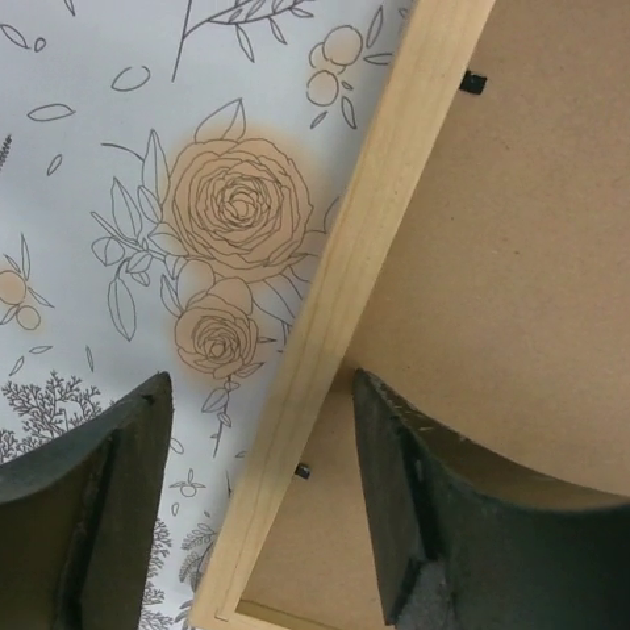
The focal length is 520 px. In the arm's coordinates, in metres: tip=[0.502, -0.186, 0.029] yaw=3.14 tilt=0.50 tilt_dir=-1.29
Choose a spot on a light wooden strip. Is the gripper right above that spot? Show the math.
Light wooden strip: at (446, 26)
Where the gripper would land: (268, 363)
Offset right in the image ~ 0.041 m
Offset up in the image ~ 0.091 m
Image right, in the arm's axes = (cos(yaw), sin(yaw)) = (cos(3.14), sin(3.14)) = (-1.000, 0.002)
Image up, in the arm's axes = (-sin(yaw), cos(yaw)) = (-0.002, -1.000)
Move = offset right * image right + offset up * image up = 0.041 * (-1.000, 0.002) + 0.091 * (-0.002, -1.000) = (-0.041, -0.091) m
Goal = tip + move = (0.502, -0.186) + (-0.041, -0.091) = (0.461, -0.277) m
Distance to move = sqrt((-0.041)**2 + (-0.091)**2) = 0.100 m
Lined up (within 0.02 m)? 0.100 >= 0.02, so no
